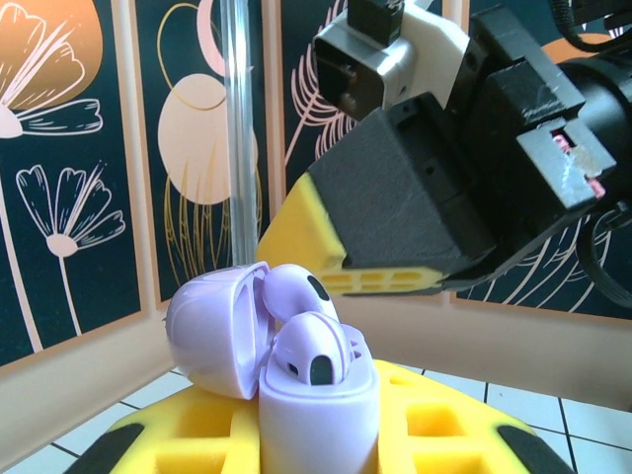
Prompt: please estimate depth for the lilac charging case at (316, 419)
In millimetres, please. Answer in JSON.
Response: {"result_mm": 56}

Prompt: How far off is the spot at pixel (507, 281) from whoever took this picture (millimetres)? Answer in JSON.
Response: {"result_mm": 660}

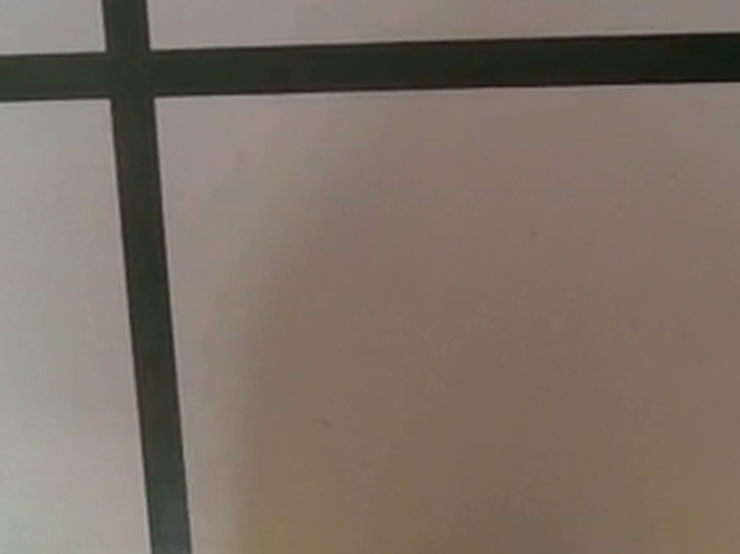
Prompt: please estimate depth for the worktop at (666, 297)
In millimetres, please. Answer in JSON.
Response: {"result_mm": 84}

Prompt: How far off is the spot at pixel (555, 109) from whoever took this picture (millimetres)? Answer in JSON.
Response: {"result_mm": 83}

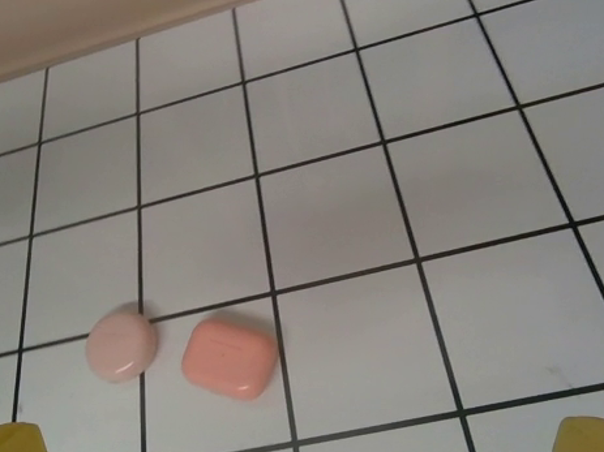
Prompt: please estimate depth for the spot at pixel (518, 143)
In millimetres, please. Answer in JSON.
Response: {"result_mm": 369}

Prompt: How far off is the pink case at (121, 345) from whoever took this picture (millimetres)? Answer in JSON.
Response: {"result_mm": 337}

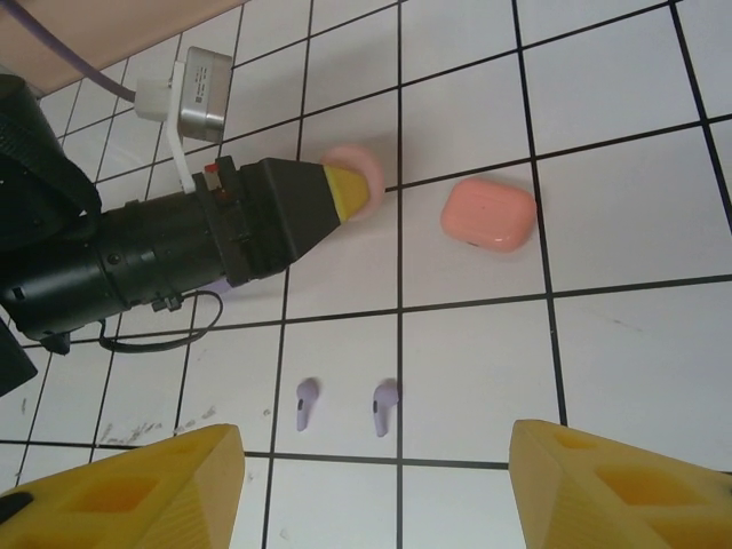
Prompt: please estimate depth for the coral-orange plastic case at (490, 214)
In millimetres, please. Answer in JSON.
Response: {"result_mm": 292}

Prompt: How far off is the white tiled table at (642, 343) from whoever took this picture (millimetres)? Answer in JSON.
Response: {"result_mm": 251}

